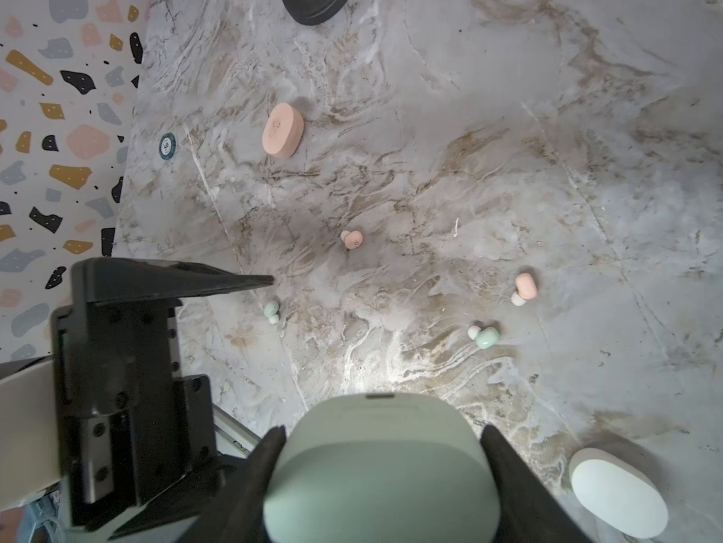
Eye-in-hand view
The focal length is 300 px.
Operator: Looking at this photo, is the pink case at [282, 130] farther from the camera than the pale mint charging case at [378, 474]?
Options: No | Yes
Robot: Yes
Operator: Checking: how far is pixel [175, 235] from my camera right now?
Options: 0.346 metres | 0.234 metres | 0.158 metres | 0.512 metres
Robot: 0.512 metres
Operator: Pixel [431, 119] vs pixel [620, 276]: how much deeper into the scene is the first?
Options: 0.111 metres | 0.078 metres
Robot: 0.078 metres
Operator: How far do you reckon pixel [200, 277] is from the pale mint charging case at [378, 474]?
Options: 0.204 metres | 0.130 metres
Robot: 0.130 metres
Operator: Is pixel [107, 78] less than 0.3 metres from the camera?
Options: Yes | No
Robot: No
Operator: Can you tell if pixel [438, 390] is more than 0.5 metres away from the camera?
Options: Yes | No
Robot: No
Operator: Which is the far one, pixel [200, 277] or pixel [431, 174]?
Options: pixel [431, 174] | pixel [200, 277]
Robot: pixel [431, 174]
Operator: How far would I have to move to get from the pink case at [282, 130] to pixel [438, 390] in a straight line?
Options: 0.326 metres | 0.152 metres | 0.104 metres | 0.223 metres
Robot: 0.326 metres
